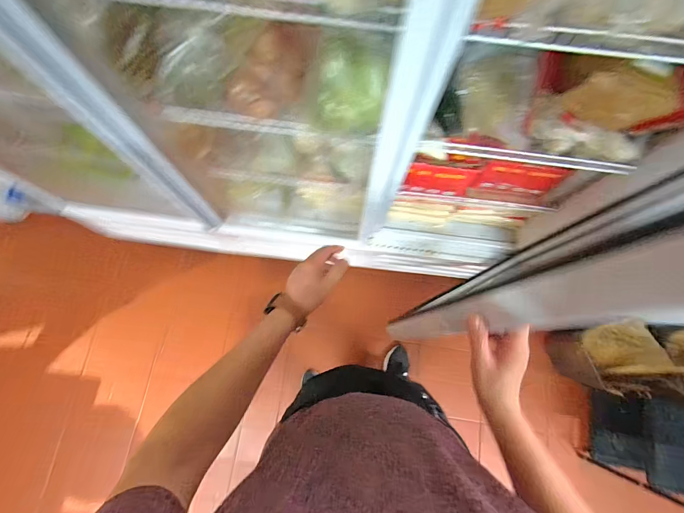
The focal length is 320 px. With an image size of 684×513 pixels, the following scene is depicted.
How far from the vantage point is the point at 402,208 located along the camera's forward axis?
47.34 inches

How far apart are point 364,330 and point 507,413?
1.079m

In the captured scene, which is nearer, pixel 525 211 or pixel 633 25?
pixel 633 25

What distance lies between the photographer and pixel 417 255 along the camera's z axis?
1.295 m

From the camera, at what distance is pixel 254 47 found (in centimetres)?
65.6

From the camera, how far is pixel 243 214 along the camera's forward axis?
120.8 cm

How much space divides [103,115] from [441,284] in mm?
1237

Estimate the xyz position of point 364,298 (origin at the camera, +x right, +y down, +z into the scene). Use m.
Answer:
(0.102, 0.195, 1.499)

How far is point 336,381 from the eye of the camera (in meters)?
0.579

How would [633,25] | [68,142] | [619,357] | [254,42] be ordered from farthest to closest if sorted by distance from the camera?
[619,357]
[68,142]
[254,42]
[633,25]

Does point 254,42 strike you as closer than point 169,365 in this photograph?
Yes

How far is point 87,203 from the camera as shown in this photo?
48.55 inches

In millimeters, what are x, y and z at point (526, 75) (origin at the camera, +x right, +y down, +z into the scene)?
(397, -389, 697)

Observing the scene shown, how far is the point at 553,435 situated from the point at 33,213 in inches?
102.56

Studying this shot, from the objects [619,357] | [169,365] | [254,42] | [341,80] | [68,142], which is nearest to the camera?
[341,80]

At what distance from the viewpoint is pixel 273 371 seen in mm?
1489

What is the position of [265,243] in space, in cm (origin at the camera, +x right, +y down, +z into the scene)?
(-30.3, -5.2, 128.3)

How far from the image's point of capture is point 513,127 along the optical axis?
705 millimetres

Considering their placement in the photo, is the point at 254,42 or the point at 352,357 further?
the point at 352,357

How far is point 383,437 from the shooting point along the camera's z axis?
37.6cm

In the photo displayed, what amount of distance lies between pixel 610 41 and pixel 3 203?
202.4 cm

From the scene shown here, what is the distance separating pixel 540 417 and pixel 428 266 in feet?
3.060

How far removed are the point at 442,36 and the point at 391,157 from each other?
27.1 centimetres
